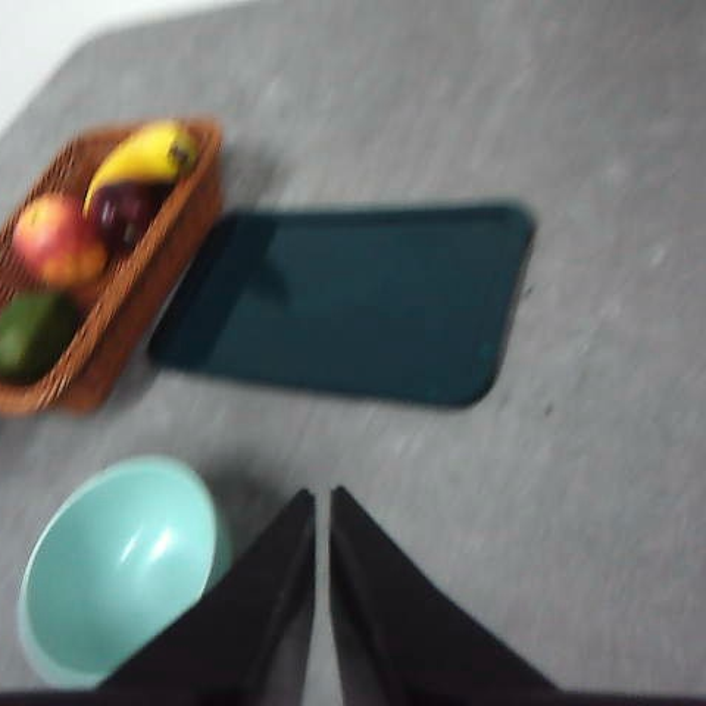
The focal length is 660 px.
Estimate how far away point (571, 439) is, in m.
0.35
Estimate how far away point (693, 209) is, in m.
0.40
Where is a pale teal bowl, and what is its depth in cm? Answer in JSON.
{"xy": [133, 550], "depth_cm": 40.6}
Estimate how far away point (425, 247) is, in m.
0.46
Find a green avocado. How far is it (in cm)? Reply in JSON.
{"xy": [37, 324], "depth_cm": 51.1}
